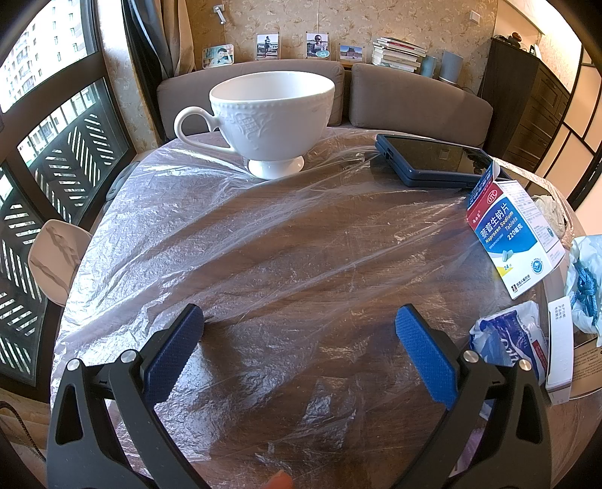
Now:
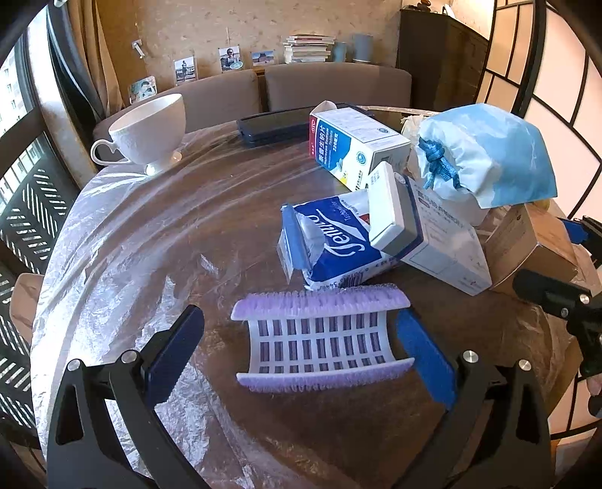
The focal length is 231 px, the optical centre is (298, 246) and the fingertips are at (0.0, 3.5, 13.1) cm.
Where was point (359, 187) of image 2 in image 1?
[518, 290]
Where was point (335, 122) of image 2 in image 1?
[519, 206]
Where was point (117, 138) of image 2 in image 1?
[226, 113]
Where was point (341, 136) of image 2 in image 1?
[526, 230]
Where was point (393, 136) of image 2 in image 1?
[557, 244]
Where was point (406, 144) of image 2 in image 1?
[563, 255]
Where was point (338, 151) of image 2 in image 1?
[513, 241]
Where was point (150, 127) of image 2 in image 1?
[288, 116]
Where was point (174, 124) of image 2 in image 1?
[318, 122]
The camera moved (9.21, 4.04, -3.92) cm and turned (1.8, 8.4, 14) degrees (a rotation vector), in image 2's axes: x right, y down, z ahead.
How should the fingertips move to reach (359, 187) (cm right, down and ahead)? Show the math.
In image 1: (518, 290)
Lens distortion: too large to triangulate
Depth ≈ 16.2 cm
Right of the camera ≈ 4.5 cm
Down from the camera ≈ -4.3 cm
From the fingertips = (right, down, depth) − fingertips = (4.5, -4.3, 16.2) − (0.0, 3.5, 13.1) = (4.5, -7.8, 3.1) cm
Between the fingers? no
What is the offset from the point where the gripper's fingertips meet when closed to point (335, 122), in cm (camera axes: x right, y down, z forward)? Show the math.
In image 1: (519, 206)
Lens distortion: too large to triangulate
Depth ≈ 15.9 cm
Right of the camera ≈ 2.8 cm
Down from the camera ≈ -9.6 cm
From the fingertips = (right, down, depth) − fingertips = (2.8, -9.6, 15.9) − (0.0, 3.5, 13.1) = (2.8, -13.1, 2.8) cm
Between the fingers? no
